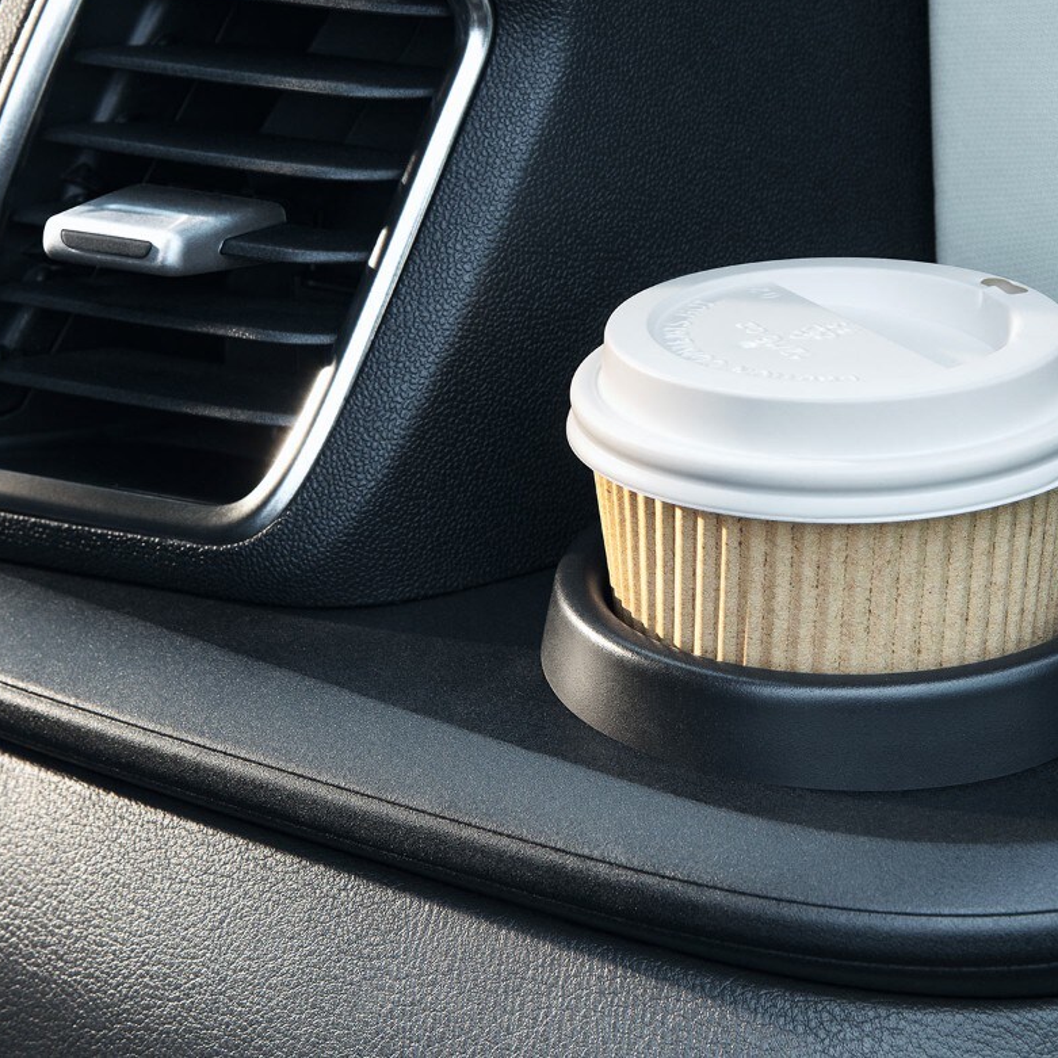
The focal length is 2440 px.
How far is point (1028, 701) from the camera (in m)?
0.401
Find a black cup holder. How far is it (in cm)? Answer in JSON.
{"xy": [875, 703], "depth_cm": 39.3}
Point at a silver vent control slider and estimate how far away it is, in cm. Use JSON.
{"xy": [156, 230], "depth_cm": 45.0}
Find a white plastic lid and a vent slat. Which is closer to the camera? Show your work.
White plastic lid: pixel (839, 390), depth ≈ 38.4 cm
Vent slat: pixel (271, 68), depth ≈ 45.8 cm
Depths: 38.4 < 45.8
Closer: white plastic lid
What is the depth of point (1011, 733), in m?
0.402
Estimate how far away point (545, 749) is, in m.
0.412
